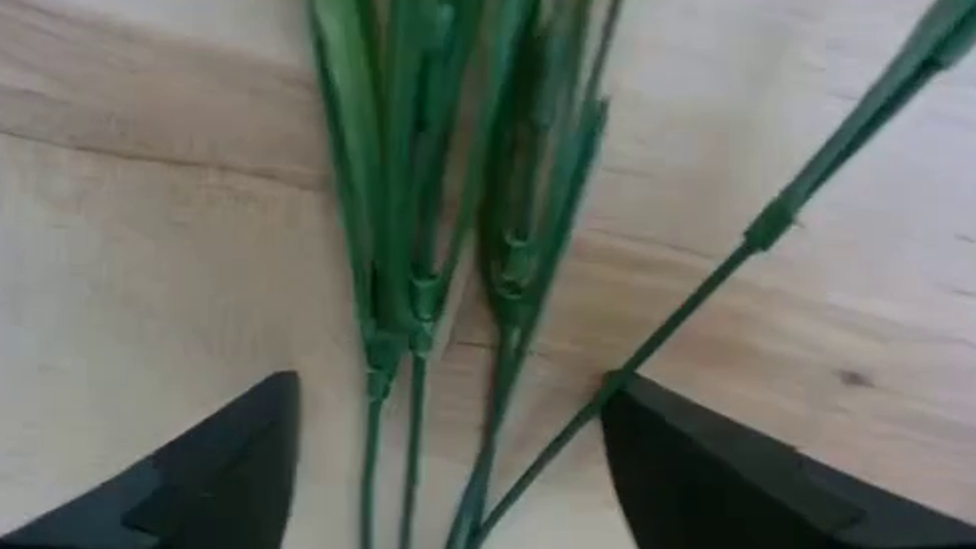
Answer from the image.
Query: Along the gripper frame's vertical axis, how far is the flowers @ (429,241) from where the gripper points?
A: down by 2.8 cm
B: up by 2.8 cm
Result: B
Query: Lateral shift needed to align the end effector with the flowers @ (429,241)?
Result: left by 0.7 cm
